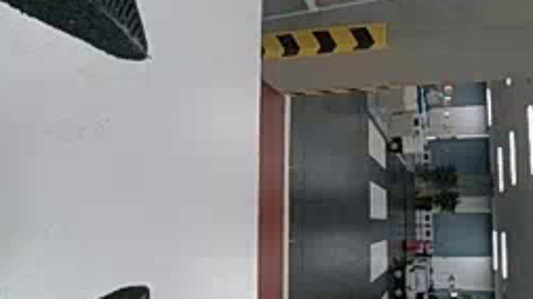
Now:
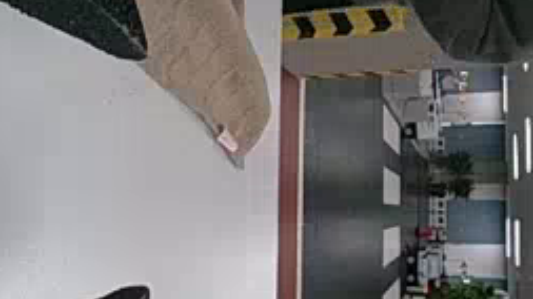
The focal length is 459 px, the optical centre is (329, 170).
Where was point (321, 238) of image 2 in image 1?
[307, 255]
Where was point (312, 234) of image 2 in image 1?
[299, 251]
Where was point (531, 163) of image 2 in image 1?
[516, 175]
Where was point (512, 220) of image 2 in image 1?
[499, 232]
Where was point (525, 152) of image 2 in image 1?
[510, 165]
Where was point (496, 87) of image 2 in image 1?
[479, 101]
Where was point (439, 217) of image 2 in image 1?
[426, 231]
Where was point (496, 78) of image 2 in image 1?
[479, 93]
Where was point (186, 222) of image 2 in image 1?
[161, 251]
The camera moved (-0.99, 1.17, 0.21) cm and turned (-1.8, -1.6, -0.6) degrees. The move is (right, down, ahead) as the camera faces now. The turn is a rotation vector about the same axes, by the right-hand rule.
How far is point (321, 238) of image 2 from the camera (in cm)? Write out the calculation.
Match in image 1: (307, 255)
Lens distortion: small
Without the rotation = (307, 255) rotated by (1.8, 1.6, 0.6) degrees = (319, 240)
Disparity in x = 319 - 321 = -2 px, too small to triangulate
Depth by eye ≈ 361.9 cm
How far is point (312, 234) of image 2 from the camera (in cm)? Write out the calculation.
Match in image 1: (299, 251)
Lens distortion: small
Without the rotation = (299, 251) rotated by (1.8, 1.6, 0.6) degrees = (311, 236)
Disparity in y = 236 - 234 = 2 px, too small to triangulate
Depth by eye ≈ 337.8 cm
